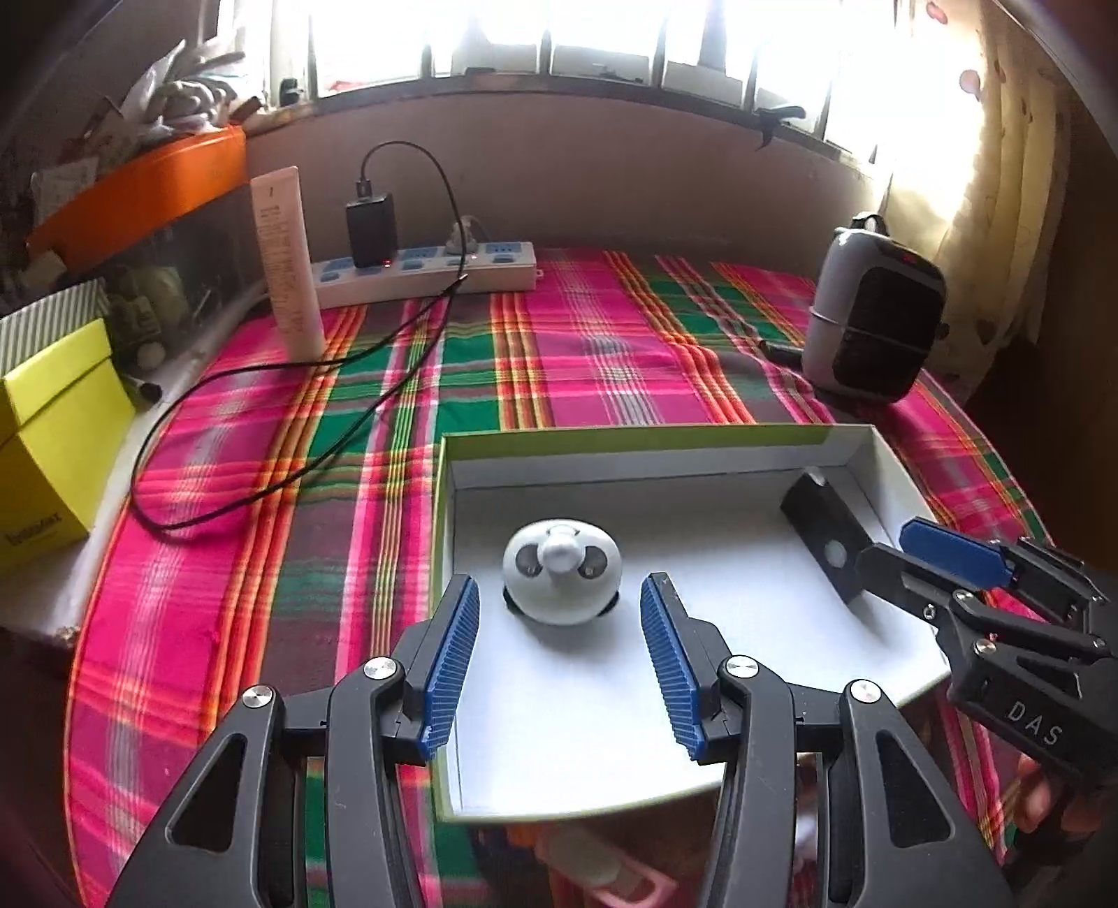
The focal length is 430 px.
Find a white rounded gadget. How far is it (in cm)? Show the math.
Pixel: (560, 568)
Edges: (503, 572), (621, 572)
Apparent span = 621 - 503 = 118 px
Physical span ~ 4.5 cm
Distance from the camera = focal length * physical span / apparent span = 430 * 4.5 / 118 = 16.4 cm
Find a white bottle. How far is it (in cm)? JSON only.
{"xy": [277, 203], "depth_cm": 19.2}
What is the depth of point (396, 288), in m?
0.338
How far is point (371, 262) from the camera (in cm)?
34.0
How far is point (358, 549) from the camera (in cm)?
17.8
